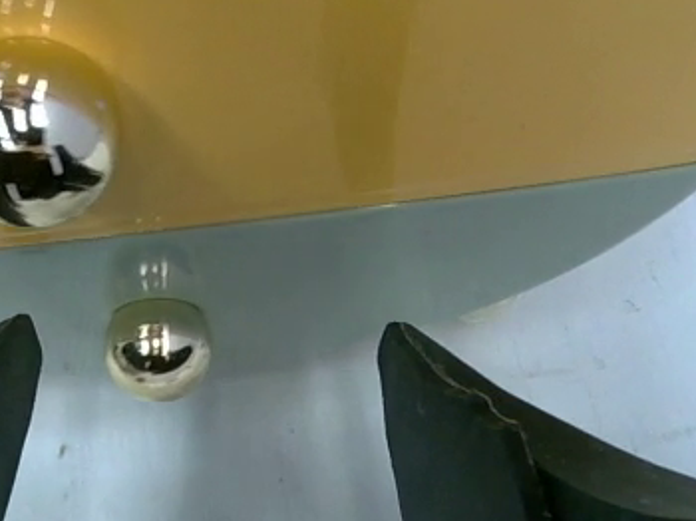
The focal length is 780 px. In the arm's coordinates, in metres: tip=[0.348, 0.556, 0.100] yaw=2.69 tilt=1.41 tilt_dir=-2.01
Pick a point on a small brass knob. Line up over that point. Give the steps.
Small brass knob: pixel (156, 347)
Where the gripper would land: (206, 340)
Gap right in the picture ≈ -0.009 m
Gap up in the picture ≈ -0.001 m
Picture right, in the arm's axes = (cos(yaw), sin(yaw)) = (cos(2.69), sin(2.69)) = (-0.900, 0.436)
Picture up, in the arm's axes = (-sin(yaw), cos(yaw)) = (-0.436, -0.900)
Move = gap right × picture right + gap up × picture up = -0.009 × (-0.900, 0.436) + (-0.001) × (-0.436, -0.900) = (0.009, -0.003) m
Target = tip + move = (0.348, 0.556) + (0.009, -0.003) = (0.357, 0.553) m
Distance to move = √(0.009² + (-0.003)²) = 0.009 m
Lined up before the move (within 0.02 m)? 0.009 < 0.02, so yes
